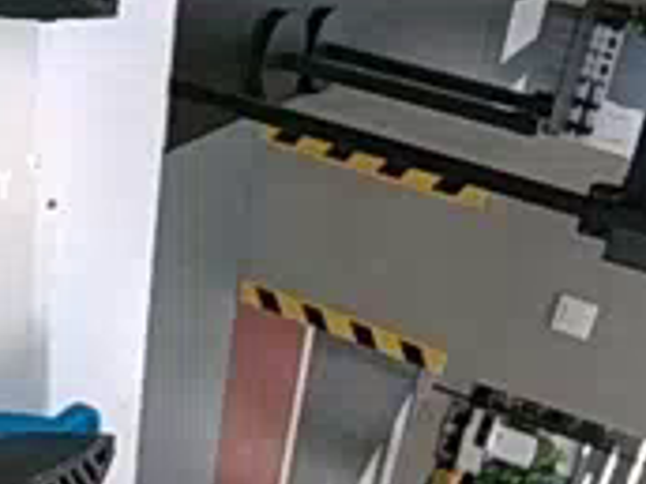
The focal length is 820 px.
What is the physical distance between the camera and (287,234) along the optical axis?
9.153ft

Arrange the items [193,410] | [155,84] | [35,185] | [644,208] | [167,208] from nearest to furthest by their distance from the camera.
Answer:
[35,185] < [155,84] < [644,208] < [167,208] < [193,410]

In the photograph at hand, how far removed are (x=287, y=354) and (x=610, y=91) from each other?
9828 millimetres

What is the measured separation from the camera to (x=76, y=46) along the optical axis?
58.1 cm

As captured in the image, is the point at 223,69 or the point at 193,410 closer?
the point at 223,69

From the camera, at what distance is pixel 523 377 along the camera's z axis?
2.62 meters

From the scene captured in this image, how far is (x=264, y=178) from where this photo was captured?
2754 millimetres

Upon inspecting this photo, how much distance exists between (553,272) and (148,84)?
79.27 inches

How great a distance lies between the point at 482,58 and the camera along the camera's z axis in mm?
5786

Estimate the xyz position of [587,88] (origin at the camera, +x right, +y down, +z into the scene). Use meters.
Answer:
(3.779, -2.203, 11.239)

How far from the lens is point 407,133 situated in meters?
2.77

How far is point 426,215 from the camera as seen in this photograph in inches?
101.55

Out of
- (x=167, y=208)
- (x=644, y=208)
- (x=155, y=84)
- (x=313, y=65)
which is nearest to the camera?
(x=155, y=84)

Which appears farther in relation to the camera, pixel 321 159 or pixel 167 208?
pixel 321 159

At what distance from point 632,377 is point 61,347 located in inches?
85.86

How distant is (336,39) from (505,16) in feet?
11.41

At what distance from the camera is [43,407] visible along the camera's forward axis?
2.238 ft

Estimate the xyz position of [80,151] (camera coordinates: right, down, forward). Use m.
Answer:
(-0.179, -0.068, 0.625)

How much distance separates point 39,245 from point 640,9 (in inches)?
502.91

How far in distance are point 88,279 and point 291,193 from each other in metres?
2.06

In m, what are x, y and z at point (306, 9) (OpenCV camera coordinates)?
(-0.053, -0.796, 2.774)

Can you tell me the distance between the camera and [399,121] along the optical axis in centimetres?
284.7

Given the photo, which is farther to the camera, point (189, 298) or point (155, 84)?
point (189, 298)
